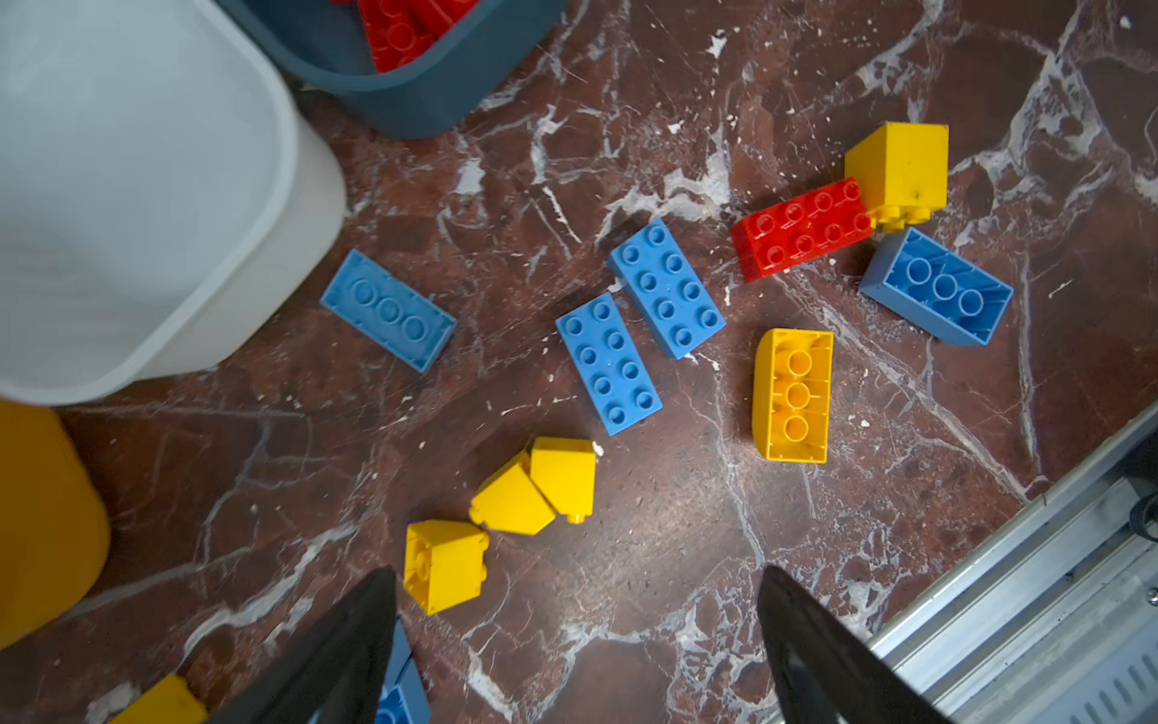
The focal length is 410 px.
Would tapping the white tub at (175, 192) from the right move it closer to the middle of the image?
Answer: no
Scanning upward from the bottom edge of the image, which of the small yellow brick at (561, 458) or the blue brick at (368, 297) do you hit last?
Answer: the blue brick
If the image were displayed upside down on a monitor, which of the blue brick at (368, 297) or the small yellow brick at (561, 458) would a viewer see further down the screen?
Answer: the blue brick
